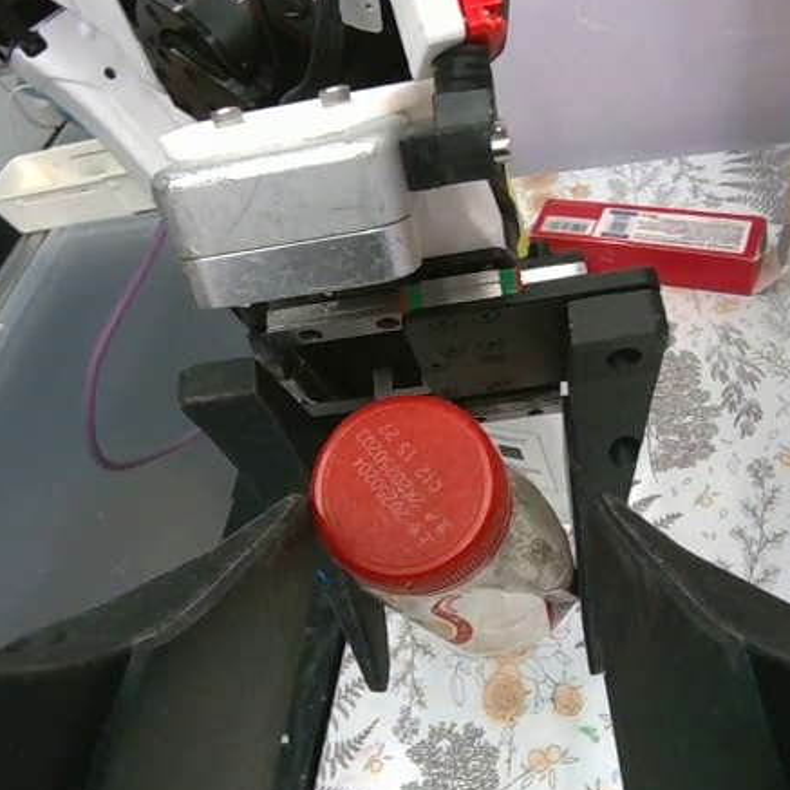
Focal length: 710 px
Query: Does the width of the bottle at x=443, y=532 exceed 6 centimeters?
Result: nope
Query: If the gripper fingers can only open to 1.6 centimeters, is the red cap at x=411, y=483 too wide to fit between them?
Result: yep
